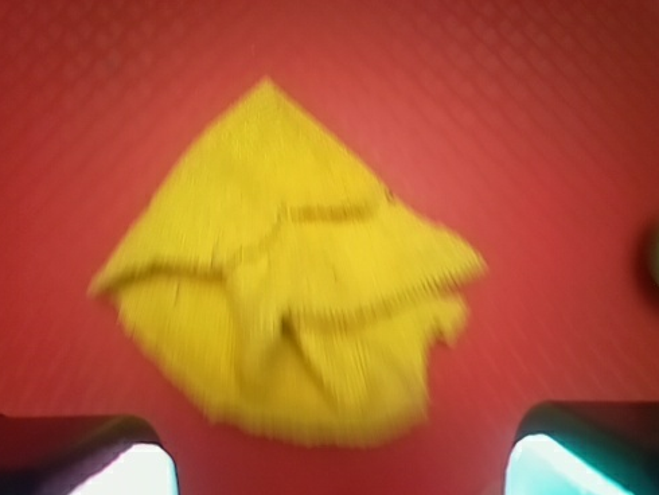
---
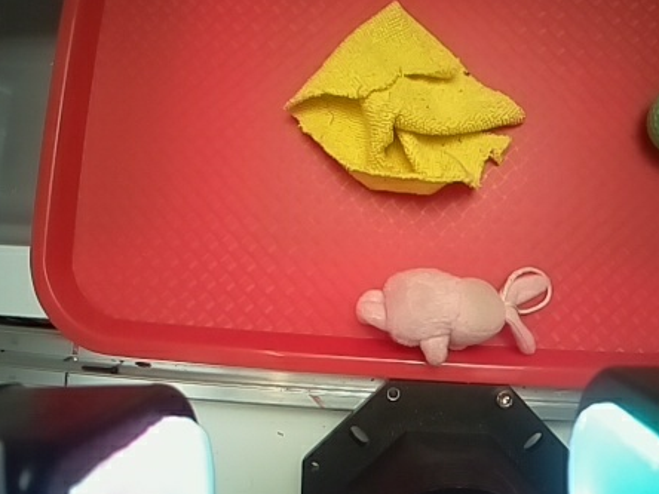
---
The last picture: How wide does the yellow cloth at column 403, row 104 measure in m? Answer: 0.116 metres
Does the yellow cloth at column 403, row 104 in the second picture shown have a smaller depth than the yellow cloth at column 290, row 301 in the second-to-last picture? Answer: no
